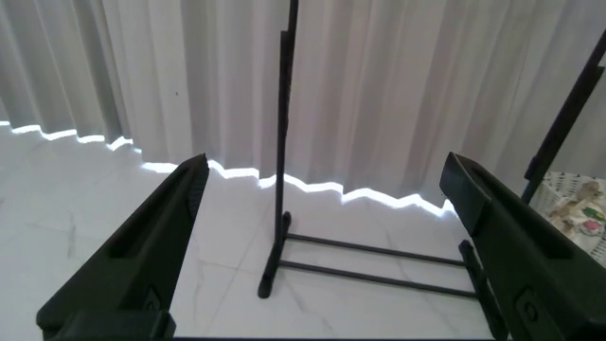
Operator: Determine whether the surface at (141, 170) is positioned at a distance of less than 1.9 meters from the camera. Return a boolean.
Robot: true
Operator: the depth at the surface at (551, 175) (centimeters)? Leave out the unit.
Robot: 88.3
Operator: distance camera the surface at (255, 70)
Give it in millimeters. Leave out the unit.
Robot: 1387
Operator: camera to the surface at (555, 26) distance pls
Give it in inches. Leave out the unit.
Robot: 42.5
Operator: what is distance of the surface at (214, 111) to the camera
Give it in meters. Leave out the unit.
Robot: 1.524
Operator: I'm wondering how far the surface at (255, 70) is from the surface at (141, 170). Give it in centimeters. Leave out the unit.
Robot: 71.1
